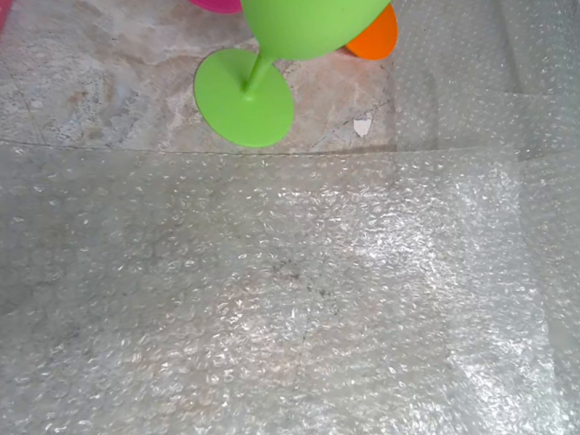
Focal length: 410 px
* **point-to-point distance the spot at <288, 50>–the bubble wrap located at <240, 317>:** 15cm
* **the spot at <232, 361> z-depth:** 25cm
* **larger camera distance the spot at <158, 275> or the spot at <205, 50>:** the spot at <205, 50>
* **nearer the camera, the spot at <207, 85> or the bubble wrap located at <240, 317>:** the bubble wrap located at <240, 317>
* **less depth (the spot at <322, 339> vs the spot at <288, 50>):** the spot at <288, 50>
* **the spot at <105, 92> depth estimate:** 27cm
